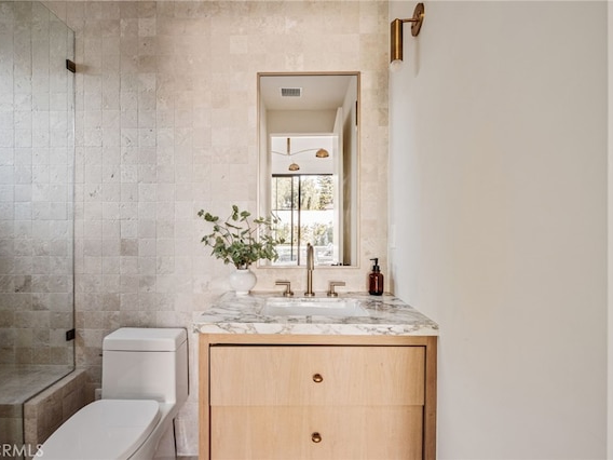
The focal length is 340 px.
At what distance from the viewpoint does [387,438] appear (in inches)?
45.0

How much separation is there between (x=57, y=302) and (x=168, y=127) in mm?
1072

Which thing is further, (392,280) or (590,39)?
(392,280)

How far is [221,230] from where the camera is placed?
70.2 inches

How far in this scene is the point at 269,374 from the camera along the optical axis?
114cm

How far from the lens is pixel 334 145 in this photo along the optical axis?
1.80 meters

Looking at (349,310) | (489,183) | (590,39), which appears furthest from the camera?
(349,310)

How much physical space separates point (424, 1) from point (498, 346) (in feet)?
3.96

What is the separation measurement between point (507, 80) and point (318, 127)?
1.13m

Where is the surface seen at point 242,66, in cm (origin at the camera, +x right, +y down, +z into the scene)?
(-34, -86, 178)

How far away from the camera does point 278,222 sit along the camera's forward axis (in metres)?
1.80

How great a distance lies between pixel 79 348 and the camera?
177cm

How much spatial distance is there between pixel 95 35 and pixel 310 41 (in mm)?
1138

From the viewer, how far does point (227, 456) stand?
3.75 ft

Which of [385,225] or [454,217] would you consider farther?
[385,225]

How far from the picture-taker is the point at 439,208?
109cm

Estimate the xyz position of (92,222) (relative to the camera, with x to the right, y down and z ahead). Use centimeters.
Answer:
(-114, -4, 178)

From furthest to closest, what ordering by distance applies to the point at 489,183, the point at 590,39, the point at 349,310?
the point at 349,310
the point at 489,183
the point at 590,39

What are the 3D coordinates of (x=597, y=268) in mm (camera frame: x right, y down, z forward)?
(426, 56, 509)

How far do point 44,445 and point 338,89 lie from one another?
195 centimetres

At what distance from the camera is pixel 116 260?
178 centimetres

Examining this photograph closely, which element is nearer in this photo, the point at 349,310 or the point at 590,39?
the point at 590,39

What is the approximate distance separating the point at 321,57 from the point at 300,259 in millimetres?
1068
